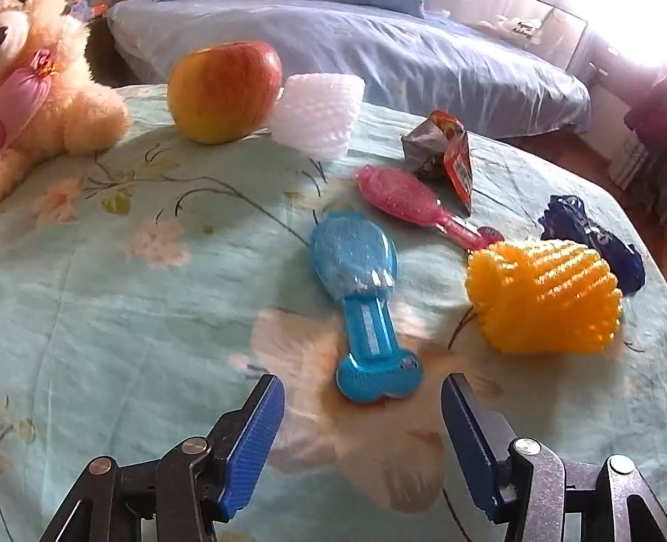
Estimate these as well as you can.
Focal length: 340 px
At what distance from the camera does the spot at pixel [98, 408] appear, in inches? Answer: approximately 4.3 inches
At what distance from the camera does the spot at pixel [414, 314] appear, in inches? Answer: approximately 6.4 inches
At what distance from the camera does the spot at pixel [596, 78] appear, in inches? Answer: approximately 63.3 inches
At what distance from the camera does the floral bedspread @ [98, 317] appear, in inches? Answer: approximately 5.4 inches
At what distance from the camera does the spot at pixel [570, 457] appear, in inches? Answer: approximately 4.6 inches
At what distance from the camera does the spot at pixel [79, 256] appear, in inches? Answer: approximately 6.2 inches
